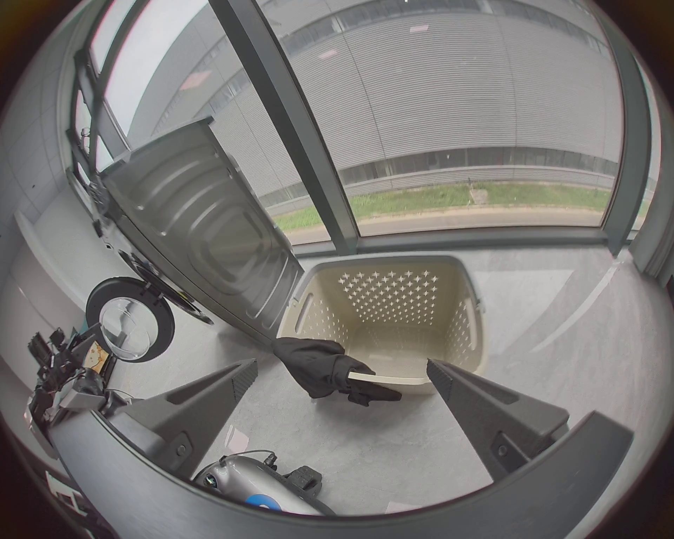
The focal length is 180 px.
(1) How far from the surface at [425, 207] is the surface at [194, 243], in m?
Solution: About 0.808 m, straight-line.
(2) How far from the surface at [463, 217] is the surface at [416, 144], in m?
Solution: About 0.372 m, straight-line.
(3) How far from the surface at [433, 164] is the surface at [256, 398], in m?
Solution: About 1.138 m, straight-line.
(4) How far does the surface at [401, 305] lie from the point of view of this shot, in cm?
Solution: Depth: 48.9 cm.
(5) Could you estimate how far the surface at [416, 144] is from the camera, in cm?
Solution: The depth is 50.8 cm.
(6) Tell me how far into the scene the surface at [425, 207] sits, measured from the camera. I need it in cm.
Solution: Somewhere near 68.7 cm.
